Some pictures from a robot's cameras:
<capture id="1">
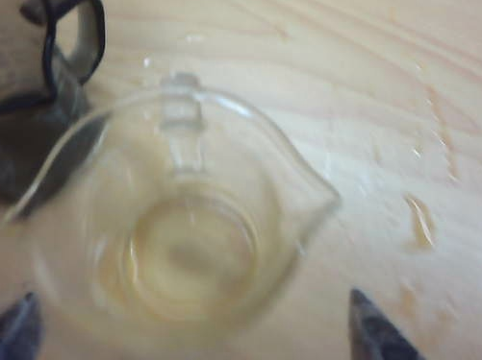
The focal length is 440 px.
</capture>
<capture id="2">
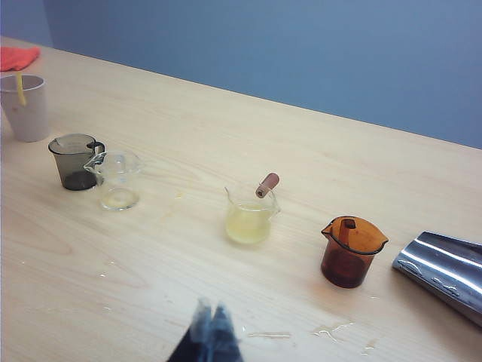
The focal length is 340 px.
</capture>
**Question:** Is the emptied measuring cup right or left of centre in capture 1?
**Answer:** Left

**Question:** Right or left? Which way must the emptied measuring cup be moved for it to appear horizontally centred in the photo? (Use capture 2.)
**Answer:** Left

